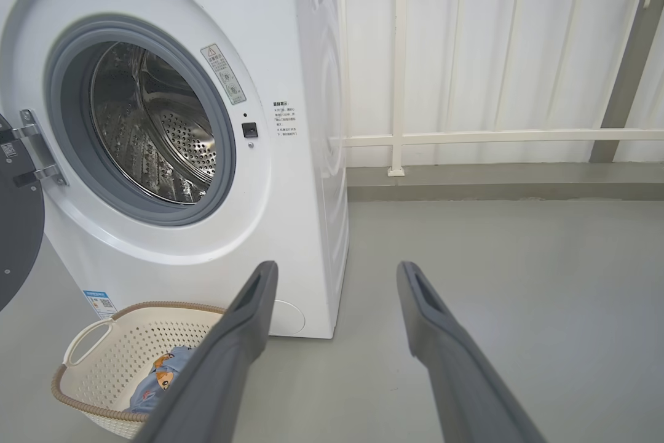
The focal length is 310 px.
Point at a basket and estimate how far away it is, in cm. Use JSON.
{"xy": [154, 327], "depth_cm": 62.9}
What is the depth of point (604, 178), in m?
1.073
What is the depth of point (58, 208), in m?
0.564
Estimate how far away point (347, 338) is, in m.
0.651
